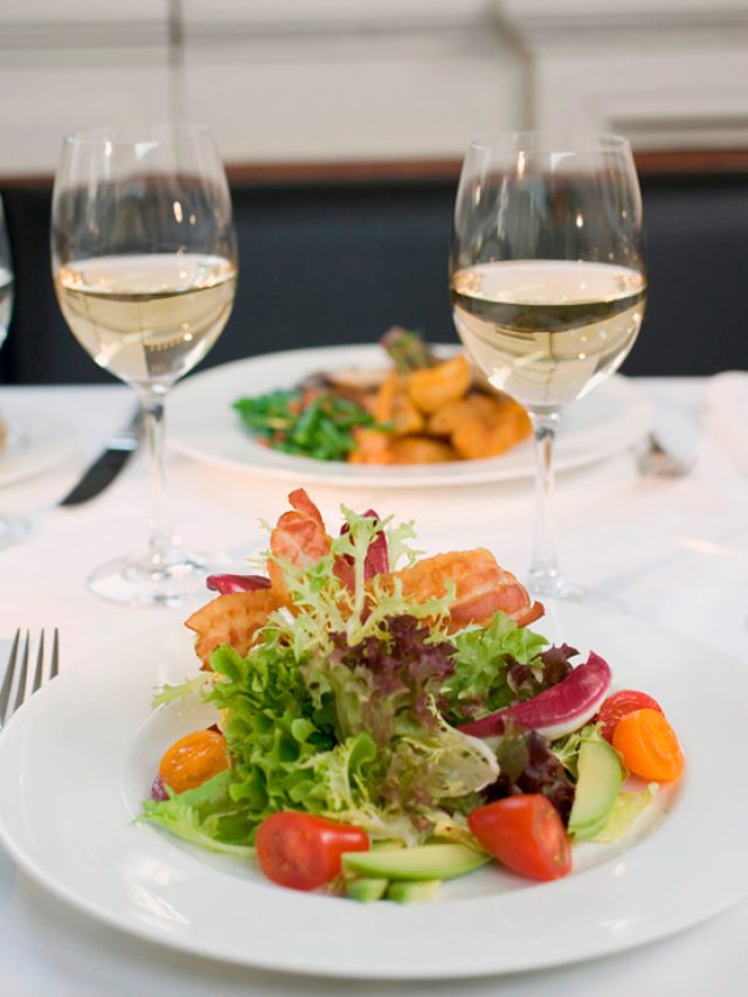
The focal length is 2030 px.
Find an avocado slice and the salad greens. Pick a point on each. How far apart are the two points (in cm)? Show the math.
Avocado slice: at (416, 862), depth ≈ 67.2 cm
Salad greens: at (371, 707), depth ≈ 68.9 cm
Gap across the image ≈ 5.1 cm
Depth gap = 68.9 - 67.2 = 1.7 cm
Straight-line distance = sqrt(gap across the image^2 + depth gap^2) = sqrt(5.1^2 + 1.7^2) = 5.4 cm
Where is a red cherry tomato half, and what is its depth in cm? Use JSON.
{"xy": [305, 849], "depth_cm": 66.4}
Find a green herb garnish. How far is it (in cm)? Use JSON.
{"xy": [305, 422], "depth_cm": 118.2}
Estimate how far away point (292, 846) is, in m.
0.667
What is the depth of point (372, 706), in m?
0.689
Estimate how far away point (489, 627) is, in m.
0.755
